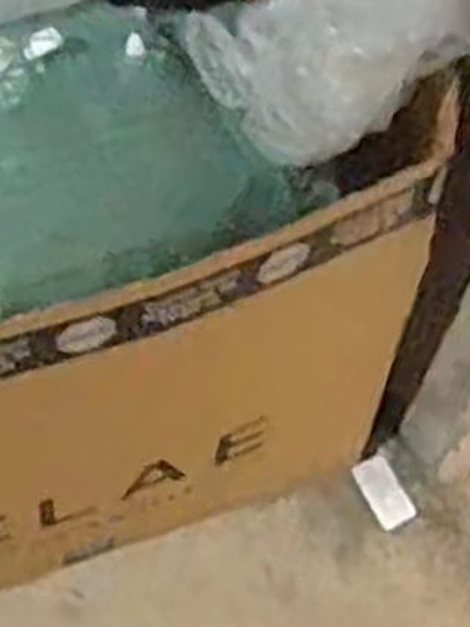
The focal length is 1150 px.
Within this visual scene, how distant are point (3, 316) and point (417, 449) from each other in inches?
31.36

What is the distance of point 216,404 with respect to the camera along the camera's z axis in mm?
1625

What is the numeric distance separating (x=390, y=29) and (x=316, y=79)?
8.6cm

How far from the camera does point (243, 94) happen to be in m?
1.144

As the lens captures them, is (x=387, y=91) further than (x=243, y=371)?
No

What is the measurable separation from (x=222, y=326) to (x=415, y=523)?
0.392 meters

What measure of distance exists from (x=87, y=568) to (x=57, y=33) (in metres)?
0.764

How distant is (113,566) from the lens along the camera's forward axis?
1551mm

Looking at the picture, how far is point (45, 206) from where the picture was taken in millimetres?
1024

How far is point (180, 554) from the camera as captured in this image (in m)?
1.577

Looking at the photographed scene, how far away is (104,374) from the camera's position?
1.603 meters

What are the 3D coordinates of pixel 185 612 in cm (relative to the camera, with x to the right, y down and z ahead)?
(-6.8, 39.8, 156.0)

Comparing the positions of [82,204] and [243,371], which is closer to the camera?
[82,204]

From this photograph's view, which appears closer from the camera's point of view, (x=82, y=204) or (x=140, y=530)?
(x=82, y=204)

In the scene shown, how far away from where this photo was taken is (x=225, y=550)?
1.587 m

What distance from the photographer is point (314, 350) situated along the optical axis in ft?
5.344

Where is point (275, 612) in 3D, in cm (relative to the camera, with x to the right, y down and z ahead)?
(5.2, 39.7, 156.6)

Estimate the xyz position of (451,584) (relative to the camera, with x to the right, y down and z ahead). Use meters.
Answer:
(0.289, 0.362, 1.599)

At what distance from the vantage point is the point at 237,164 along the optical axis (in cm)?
111.1

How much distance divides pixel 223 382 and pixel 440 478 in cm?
33.5

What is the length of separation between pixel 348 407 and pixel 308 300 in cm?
16.8
